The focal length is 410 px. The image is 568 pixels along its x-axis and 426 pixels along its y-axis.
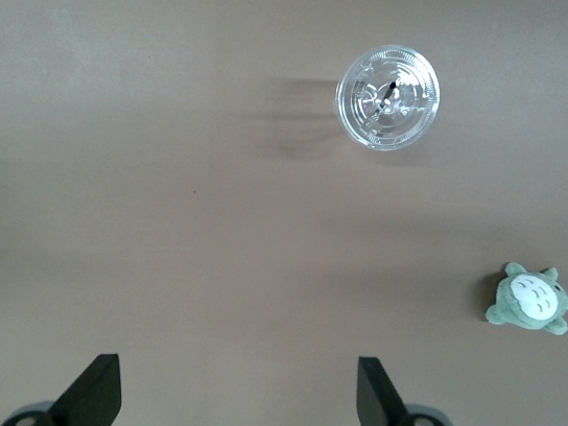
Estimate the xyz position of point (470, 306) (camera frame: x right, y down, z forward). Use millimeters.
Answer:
(276, 139, 603)

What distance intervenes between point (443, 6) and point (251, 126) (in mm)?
283

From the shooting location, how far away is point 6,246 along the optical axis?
54.7 cm

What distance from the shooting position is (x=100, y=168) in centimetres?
53.2

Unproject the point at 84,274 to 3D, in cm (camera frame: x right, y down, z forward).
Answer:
(-28.5, 8.7, 56.1)

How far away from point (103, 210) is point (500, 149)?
21.50 inches

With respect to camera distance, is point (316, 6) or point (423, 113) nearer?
point (423, 113)

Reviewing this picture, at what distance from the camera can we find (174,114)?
523mm

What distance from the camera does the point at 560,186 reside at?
571 millimetres

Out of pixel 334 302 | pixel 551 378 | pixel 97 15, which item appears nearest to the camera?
pixel 97 15

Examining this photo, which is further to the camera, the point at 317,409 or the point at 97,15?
the point at 317,409

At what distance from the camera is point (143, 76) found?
511 millimetres

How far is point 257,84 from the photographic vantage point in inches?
20.49

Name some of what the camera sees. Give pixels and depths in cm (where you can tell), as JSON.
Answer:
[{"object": "grey-green plush", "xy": [528, 300], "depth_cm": 54.2}, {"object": "clear plastic cup", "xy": [388, 100]}]

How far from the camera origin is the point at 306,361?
60.8 cm

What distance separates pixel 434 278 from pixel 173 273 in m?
0.376

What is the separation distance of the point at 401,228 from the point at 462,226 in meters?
0.086

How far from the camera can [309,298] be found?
0.587 m
